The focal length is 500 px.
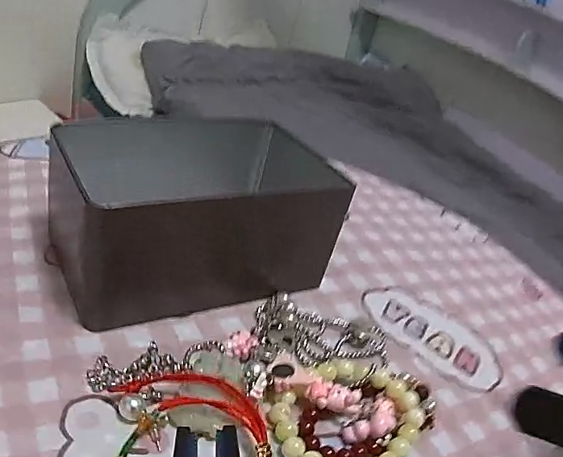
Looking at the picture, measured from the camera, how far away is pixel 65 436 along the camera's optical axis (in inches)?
6.40

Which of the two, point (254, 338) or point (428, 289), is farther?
point (428, 289)

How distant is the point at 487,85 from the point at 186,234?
5.656 feet

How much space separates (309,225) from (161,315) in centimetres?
8.6

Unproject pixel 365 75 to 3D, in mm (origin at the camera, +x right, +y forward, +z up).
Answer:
(287, 1595, 512)

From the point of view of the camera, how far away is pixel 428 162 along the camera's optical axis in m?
1.205

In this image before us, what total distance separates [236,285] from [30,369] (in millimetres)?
109

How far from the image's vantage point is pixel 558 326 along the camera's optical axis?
1.128 feet

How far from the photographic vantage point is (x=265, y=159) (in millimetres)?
327

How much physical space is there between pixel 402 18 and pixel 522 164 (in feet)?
2.321

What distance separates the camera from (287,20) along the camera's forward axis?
175.1 cm

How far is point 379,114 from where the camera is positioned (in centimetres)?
141.1

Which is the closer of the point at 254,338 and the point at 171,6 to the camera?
the point at 254,338

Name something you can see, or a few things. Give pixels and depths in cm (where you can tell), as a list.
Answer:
- open grey metal box [193, 215]: 20.9 cm
- red cord bracelet [215, 396]

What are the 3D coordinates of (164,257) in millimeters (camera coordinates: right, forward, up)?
(-50, 213, -12)

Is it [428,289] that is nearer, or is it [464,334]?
[464,334]

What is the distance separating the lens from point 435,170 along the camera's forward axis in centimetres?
116.7

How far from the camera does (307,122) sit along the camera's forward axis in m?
1.185
